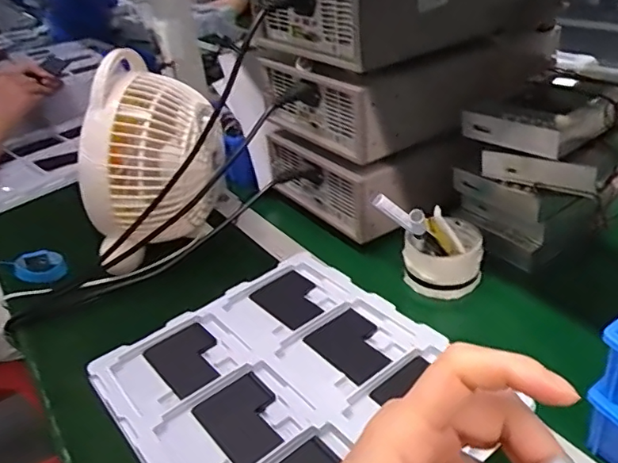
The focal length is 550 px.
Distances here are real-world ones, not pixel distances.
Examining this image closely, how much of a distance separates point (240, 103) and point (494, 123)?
41.6 cm

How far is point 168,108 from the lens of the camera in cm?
62.1

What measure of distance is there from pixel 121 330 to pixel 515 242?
47.2 centimetres

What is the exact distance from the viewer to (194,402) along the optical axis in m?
0.499

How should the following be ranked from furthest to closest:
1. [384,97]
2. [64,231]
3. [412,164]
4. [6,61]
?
[6,61] → [64,231] → [412,164] → [384,97]

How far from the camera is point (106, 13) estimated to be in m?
1.682

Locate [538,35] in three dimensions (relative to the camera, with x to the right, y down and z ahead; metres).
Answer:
(0.292, -0.250, 0.699)

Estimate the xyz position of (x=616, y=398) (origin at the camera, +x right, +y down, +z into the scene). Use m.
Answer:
(0.216, 0.117, 0.385)

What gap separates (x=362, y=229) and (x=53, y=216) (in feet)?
1.837

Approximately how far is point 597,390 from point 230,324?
365mm

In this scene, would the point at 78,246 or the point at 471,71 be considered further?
the point at 78,246

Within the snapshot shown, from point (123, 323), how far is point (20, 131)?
24.50 inches

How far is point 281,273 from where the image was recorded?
645 mm

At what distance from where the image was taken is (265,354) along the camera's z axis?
545mm

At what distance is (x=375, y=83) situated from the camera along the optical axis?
1.908 feet

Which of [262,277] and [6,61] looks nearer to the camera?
[262,277]

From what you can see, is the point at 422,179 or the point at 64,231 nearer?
the point at 422,179

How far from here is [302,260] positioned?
65.5cm

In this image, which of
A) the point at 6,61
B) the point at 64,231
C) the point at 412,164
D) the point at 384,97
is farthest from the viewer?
the point at 6,61

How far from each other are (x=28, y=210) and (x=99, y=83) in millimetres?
406

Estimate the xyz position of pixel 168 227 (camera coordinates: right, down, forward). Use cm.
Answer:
(-16.1, -0.4, 62.7)

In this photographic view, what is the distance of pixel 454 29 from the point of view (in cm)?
60.8

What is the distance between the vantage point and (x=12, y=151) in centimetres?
105.9
